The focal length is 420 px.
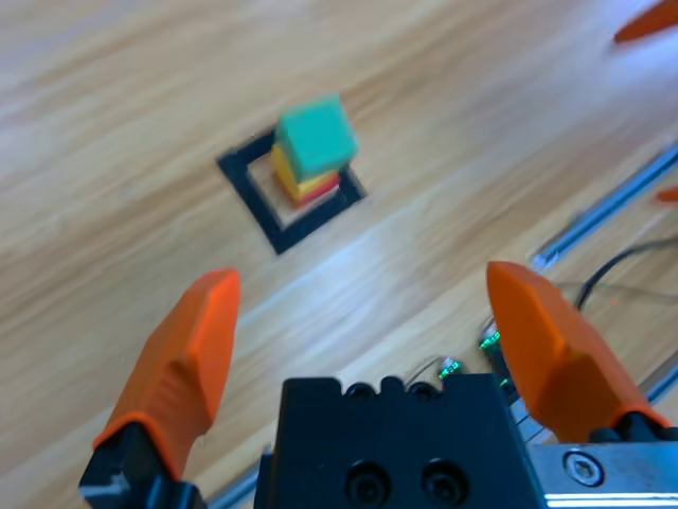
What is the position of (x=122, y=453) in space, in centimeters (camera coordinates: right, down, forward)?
(-3.8, 3.4, 7.2)

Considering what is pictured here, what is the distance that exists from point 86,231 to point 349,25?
11.96 inches

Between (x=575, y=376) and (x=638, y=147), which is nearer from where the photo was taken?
(x=575, y=376)

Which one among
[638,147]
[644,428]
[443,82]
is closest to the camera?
[644,428]

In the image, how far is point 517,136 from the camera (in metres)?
0.43

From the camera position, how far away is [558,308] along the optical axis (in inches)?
4.18

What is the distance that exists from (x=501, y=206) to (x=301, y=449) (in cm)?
40.3

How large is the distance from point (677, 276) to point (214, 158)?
1.674 ft

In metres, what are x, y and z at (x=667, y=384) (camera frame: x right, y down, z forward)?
(0.358, 0.138, 0.448)

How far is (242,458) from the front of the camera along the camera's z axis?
361mm

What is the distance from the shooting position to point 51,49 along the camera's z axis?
13.64 inches

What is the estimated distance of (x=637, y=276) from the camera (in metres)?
0.45

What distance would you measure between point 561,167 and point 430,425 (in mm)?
448

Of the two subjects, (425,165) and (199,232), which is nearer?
(199,232)

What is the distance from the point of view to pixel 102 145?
351 millimetres

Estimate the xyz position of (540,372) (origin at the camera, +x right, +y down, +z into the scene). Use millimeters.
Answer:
(51, 29, 104)

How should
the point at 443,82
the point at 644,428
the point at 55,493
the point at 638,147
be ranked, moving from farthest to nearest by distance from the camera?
1. the point at 638,147
2. the point at 443,82
3. the point at 55,493
4. the point at 644,428

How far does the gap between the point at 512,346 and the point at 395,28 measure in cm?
38.2

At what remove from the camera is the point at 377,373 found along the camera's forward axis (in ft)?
1.28

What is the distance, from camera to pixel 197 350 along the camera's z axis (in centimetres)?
9.8

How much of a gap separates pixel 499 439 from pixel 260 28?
40.8 centimetres

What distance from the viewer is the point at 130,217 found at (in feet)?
1.16

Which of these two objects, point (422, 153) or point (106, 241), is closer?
point (106, 241)
